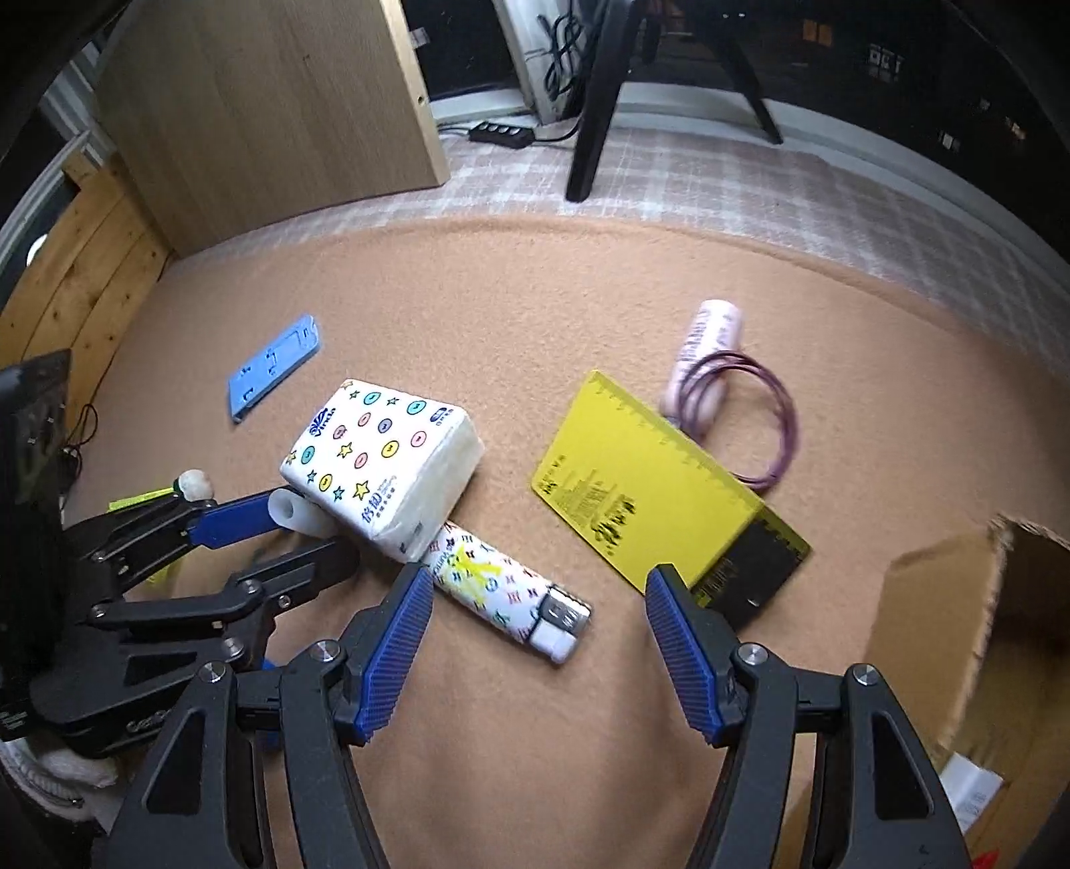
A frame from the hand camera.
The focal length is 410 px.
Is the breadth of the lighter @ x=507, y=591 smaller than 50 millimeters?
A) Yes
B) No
A)
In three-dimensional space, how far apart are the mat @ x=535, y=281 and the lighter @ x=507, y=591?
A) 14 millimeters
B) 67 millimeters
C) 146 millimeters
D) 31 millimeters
C)
